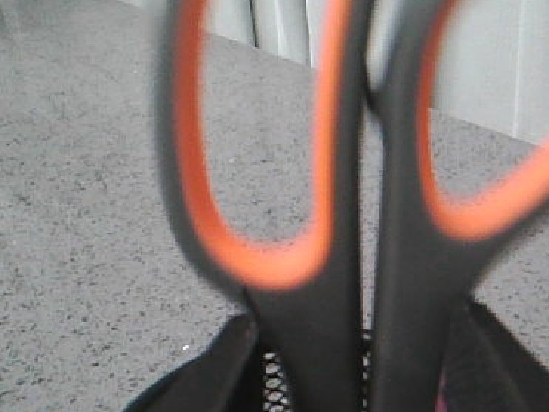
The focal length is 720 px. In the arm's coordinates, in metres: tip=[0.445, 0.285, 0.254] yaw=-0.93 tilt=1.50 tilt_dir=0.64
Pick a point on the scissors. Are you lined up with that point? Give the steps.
Scissors: pixel (438, 239)
Where the gripper would land, going straight down: (364, 361)
Gap right in the image ≈ 0.012 m
Gap up in the image ≈ -0.001 m
Image right, in the arm's axes = (cos(yaw), sin(yaw)) = (cos(-0.93), sin(-0.93)) = (0.598, -0.802)
Image up, in the arm's axes = (-sin(yaw), cos(yaw)) = (0.802, 0.598)
Move = gap right * image right + gap up * image up = 0.012 * (0.598, -0.802) + (-0.001) * (0.802, 0.598) = (0.006, -0.010) m
New position = tip + move = (0.445, 0.285) + (0.006, -0.010) = (0.451, 0.275) m
Distance to move = sqrt(0.006^2 + (-0.010)^2) = 0.012 m
Lined up (within 0.02 m)? 0.012 < 0.02, so yes
